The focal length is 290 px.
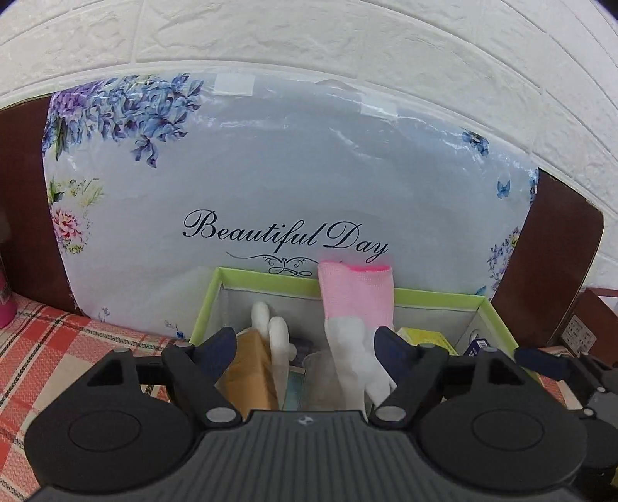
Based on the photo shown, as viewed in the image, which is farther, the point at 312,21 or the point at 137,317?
the point at 137,317

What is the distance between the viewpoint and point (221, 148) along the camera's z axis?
0.637 feet

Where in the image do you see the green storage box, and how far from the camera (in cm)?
[436, 299], 26.4 cm

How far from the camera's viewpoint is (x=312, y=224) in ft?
0.753

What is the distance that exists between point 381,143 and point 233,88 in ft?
0.384

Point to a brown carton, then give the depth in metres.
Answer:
(247, 370), 0.207 metres

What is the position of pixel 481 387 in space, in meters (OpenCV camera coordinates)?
(0.050, 0.036, 0.065)

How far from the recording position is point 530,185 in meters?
0.215

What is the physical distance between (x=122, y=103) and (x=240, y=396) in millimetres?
243

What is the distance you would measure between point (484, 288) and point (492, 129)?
0.167 metres

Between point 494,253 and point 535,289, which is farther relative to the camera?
point 535,289

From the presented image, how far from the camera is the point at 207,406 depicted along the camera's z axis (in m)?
0.063

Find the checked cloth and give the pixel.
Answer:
(46, 347)

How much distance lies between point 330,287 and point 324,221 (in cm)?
5.3

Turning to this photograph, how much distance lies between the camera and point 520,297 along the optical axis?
286mm

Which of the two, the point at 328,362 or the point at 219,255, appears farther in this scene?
the point at 219,255

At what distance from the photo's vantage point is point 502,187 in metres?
0.217

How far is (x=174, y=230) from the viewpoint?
0.733 ft

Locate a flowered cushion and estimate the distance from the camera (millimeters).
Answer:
(290, 173), 208 millimeters

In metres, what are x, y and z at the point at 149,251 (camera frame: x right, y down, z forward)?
(-0.139, -0.009, 0.231)

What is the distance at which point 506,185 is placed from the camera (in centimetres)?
21.5
